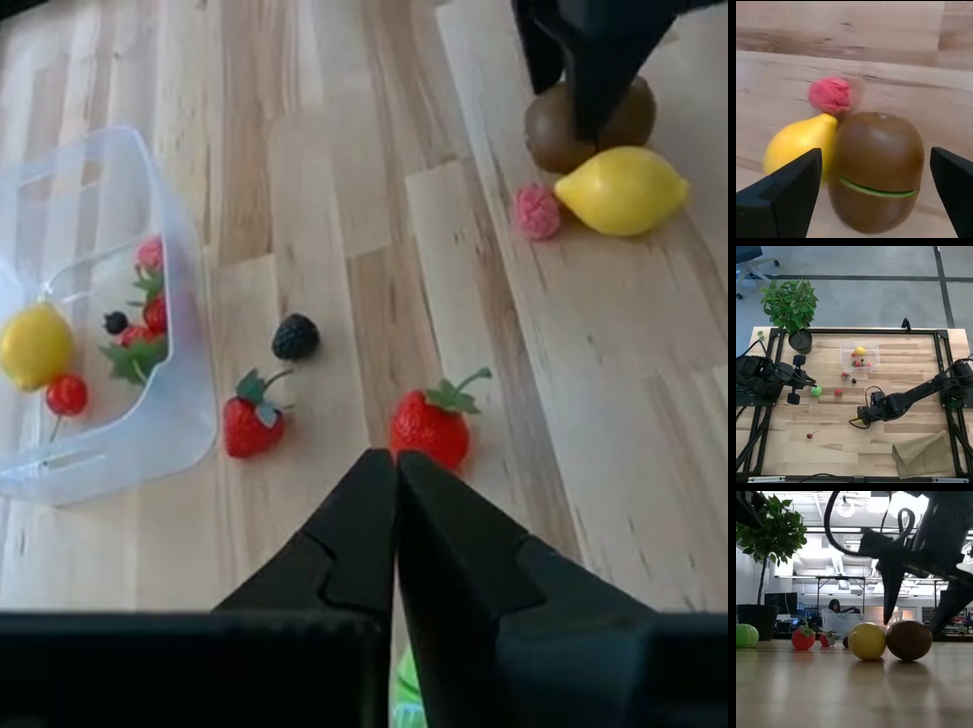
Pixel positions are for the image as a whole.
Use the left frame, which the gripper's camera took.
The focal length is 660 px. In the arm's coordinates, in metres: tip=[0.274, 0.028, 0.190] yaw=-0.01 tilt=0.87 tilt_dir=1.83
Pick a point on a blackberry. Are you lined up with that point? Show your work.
Blackberry: at (294, 337)
Where the gripper would land, going straight down: (515, 621)
Error right in the image ≈ -0.096 m
Error up in the image ≈ 0.144 m
Image right, in the arm's axes = (cos(yaw), sin(yaw)) = (cos(-0.01), sin(-0.01)) = (1.000, -0.010)
Image up, in the arm's axes = (-sin(yaw), cos(yaw)) = (0.010, 1.000)
Move = error right × image right + error up × image up = -0.096 × (1.000, -0.010) + 0.144 × (0.010, 1.000) = (-0.095, 0.145) m
Target = tip + move = (0.274, 0.028) + (-0.095, 0.145) = (0.179, 0.173) m
Distance to move = √((-0.095)² + 0.145²) = 0.173 m
Lined up (within 0.02 m)? 0.173 ≥ 0.02, so no
